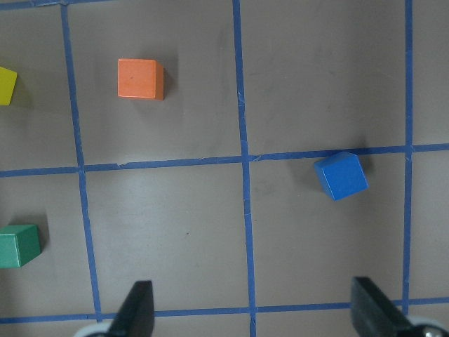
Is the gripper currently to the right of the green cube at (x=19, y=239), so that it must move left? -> yes
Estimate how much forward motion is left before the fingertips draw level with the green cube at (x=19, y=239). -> 29.0 cm
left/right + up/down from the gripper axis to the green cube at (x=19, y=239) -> left: 30.4 cm; down: 7.4 cm
